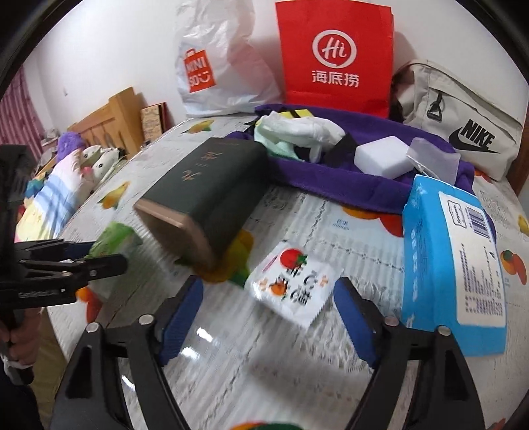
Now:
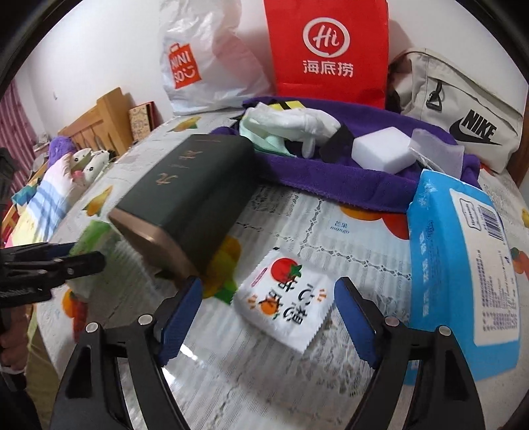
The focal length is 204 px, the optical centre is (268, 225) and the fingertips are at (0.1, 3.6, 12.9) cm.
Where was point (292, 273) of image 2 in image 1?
[299, 261]
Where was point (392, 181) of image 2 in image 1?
[389, 185]
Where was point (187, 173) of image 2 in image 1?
[208, 172]
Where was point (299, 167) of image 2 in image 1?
[306, 171]
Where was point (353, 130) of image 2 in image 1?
[356, 138]
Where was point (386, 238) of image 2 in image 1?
[382, 235]
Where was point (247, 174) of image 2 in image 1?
[260, 176]
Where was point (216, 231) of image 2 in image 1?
[232, 224]
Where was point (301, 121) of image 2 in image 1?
[309, 129]
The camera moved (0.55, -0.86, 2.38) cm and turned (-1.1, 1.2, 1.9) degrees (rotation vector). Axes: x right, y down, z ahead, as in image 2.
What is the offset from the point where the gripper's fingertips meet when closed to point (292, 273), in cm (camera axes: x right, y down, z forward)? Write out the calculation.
In image 1: (299, 261)
Lens distortion: small
With the camera's turn undone = (299, 261) rotated by (1.1, -1.2, -1.9) degrees = (296, 256)
Shift in y = 256 - 273 = -17 px
Pixels from centre = 256 - 225 = 31 px
Depth = (focal length * move down - pixels from centre * move ahead) / shift = (204 * (-0.86) - 31 * 2.38) / (-17) = (-175.44 - 73.78) / (-17) = -249.22 / (-17) = 14.7 cm
Right of the camera ~ 1.7 cm
Down from the camera ~ 3.6 cm
From the fingertips = (right, down, depth) - fingertips = (1.7, 3.6, 14.7) - (0.1, 3.6, 12.9) = (1.6, 0.0, 1.8) cm
Would closing now pinch that exact spot? no
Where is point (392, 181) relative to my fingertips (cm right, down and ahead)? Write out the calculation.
In image 1: (389, 185)
Lens distortion: noticeable, but triangulation still works here
With the camera's turn undone = (389, 185) rotated by (1.1, -1.2, -1.9) degrees = (382, 178)
Shift in x = 382 - 392 = -10 px
Pixels from centre = 382 - 268 = 114 px
Depth = (focal length * move right - pixels from centre * move ahead) / shift = (204 * 0.55 - 114 * 2.38) / (-10) = (112.2 - 271.32) / (-10) = -159.12 / (-10) = 15.9 cm
Right of the camera ~ 11.3 cm
Down from the camera ~ -4.0 cm
From the fingertips = (right, down, depth) - fingertips = (11.3, -4.0, 15.9) - (0.1, 3.6, 12.9) = (11.2, -7.6, 3.0) cm
Would closing now pinch that exact spot? no
